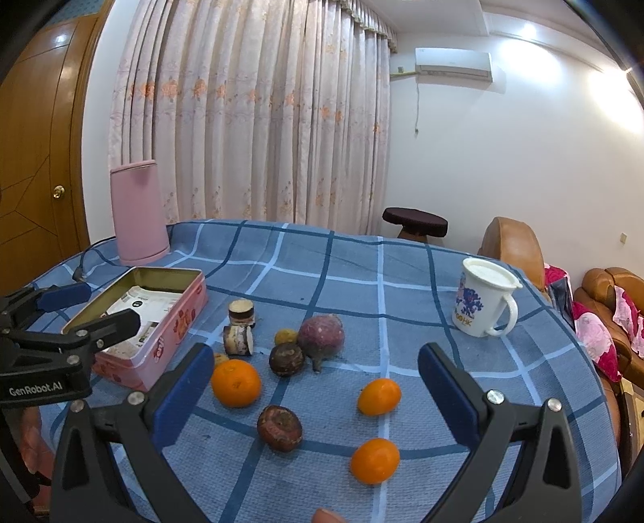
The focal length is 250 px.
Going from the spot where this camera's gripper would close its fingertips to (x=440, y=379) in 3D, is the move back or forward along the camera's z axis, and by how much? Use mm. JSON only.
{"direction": "back", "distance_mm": 45}

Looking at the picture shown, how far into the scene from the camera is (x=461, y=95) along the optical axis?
1618 mm

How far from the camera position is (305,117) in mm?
1392

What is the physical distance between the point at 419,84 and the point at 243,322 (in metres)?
2.833

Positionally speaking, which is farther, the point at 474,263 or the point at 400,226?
the point at 400,226

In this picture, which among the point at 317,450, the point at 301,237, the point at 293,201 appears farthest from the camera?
the point at 293,201

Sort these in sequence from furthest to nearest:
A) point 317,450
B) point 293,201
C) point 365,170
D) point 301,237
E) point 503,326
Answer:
point 365,170
point 293,201
point 301,237
point 503,326
point 317,450

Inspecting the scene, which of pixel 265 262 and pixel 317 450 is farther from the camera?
pixel 265 262

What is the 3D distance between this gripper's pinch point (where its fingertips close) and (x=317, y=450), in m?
0.114

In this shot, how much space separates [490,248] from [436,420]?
151.4cm

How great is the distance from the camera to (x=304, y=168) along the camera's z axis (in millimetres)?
1557

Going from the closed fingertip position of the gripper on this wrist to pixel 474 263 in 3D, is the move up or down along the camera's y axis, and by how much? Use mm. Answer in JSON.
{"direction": "up", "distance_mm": 55}

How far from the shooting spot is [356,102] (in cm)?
174.2

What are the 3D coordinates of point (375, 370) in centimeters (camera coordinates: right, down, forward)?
(6.7, 10.5, 25.2)

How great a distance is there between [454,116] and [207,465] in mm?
2794

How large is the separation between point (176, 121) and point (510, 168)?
103.57 inches

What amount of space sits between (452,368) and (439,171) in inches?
102.41

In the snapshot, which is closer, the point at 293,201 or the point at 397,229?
the point at 293,201

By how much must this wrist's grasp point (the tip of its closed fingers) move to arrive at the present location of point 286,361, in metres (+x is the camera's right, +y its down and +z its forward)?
(-0.029, 0.049, 0.104)

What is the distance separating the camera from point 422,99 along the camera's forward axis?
1.887 metres

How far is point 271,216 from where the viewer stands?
160.4 cm

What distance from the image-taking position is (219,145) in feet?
3.598

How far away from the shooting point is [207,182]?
114.4 centimetres

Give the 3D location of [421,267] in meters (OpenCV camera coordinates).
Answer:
(0.206, -0.015, 0.443)

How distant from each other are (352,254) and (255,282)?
0.194 meters

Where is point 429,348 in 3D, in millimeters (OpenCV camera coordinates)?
(52, 33, 100)

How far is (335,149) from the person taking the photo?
70.26 inches
